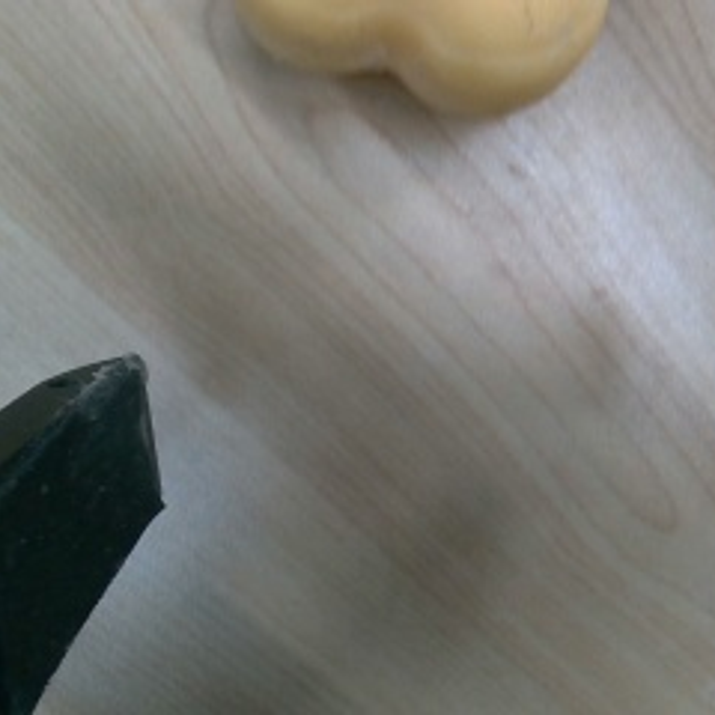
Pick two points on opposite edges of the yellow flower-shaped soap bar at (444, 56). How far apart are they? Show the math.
True size ≈ 4.2 cm
Edge pixels: (275, 56), (582, 56)
Apparent size = 582 − 275 = 307 px
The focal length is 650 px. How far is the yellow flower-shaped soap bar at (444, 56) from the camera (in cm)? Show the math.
Distance = focal length × true size ÷ apparent size = 650 × 4.2 ÷ 307 = 8.9 cm
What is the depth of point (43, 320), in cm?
10.6
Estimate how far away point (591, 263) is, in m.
0.12
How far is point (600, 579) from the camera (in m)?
0.13
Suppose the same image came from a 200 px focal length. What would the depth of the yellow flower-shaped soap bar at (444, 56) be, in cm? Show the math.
Distance = focal length × true size ÷ apparent size = 200 × 4.2 ÷ 307 = 2.7 cm
